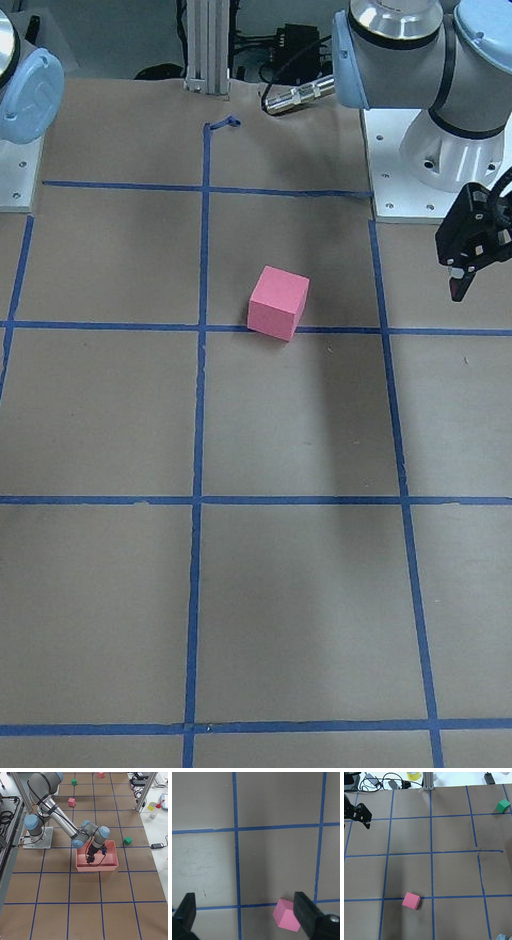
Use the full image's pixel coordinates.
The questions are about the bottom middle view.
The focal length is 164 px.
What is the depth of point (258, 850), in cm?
47.3
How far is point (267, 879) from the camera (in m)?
0.493
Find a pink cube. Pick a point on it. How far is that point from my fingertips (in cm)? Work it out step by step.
Where the fingertips would meet: pixel (244, 895), depth ≈ 15.9 cm
Pink cube: pixel (286, 914), depth ≈ 45.4 cm
Ahead = object depth − fingertip depth = 45.4 − 15.9 = 29.5 cm
Right of the fingertips ≈ 13.9 cm
Down from the fingertips ≈ 12.6 cm
Straight-line distance = √(ahead² + right² + down²) = √(29.5² + 13.9² + 12.6²) = 35.0 cm
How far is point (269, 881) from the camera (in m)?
0.495
